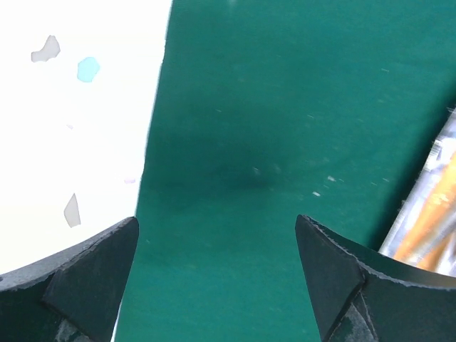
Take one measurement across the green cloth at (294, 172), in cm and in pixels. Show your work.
True span ≈ 17.0 cm
Opposite edges: (148, 149), (408, 191)
Apparent span = √((408 - 148)² + (191 - 149)²) = 263 px
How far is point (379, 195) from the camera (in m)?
0.18
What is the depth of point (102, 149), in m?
0.17
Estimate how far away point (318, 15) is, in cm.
14.5
